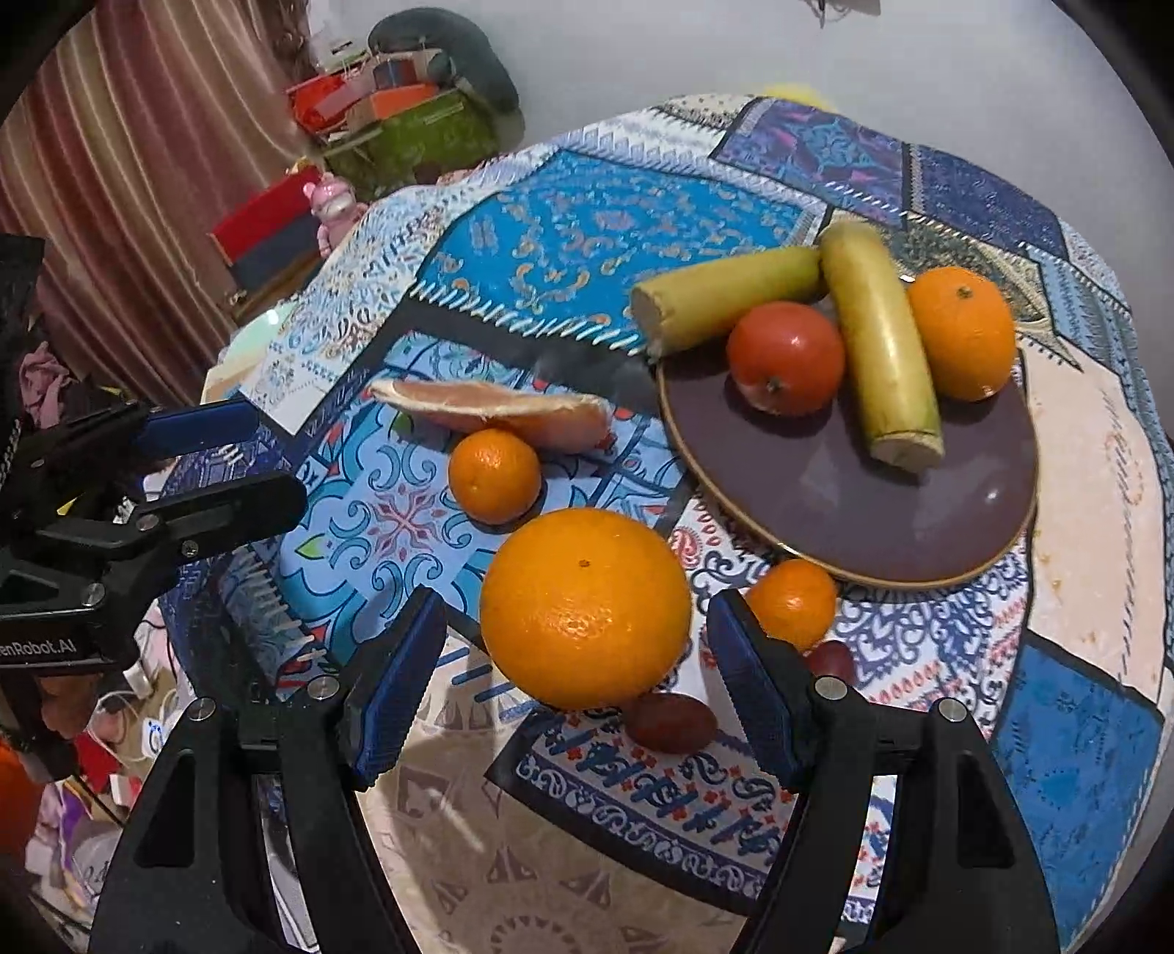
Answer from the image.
Question: open gripper how much for the orange at pixel (585,597)?
Answer: ~0.058 m

Question: i need the depth for the red tomato-like fruit at pixel (784,352)
Answer: ~0.154 m

Question: Tell me the distance from the viewpoint to the dark plate.
Answer: ~0.165 m

Question: Give the depth of the orange at pixel (585,597) relative to the camera.
Answer: ~0.111 m

